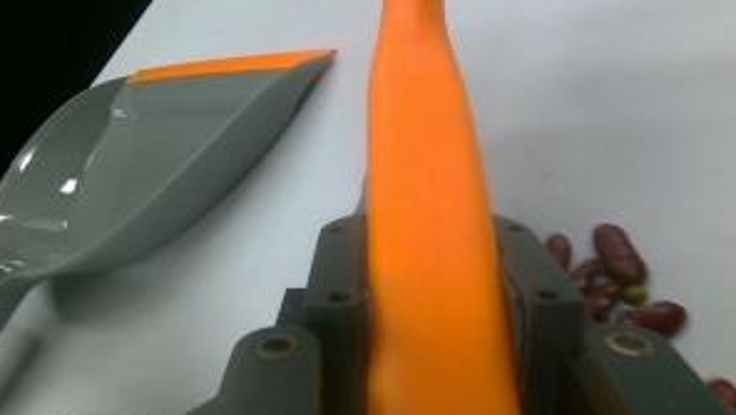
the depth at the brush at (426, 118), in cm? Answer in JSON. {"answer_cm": 9.5}
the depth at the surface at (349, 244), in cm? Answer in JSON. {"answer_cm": 9.4}
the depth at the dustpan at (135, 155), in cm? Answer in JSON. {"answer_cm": 29.7}
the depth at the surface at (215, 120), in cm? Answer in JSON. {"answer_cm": 26.7}
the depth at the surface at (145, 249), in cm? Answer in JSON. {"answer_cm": 22.8}
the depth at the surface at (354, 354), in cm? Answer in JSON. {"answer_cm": 7.5}
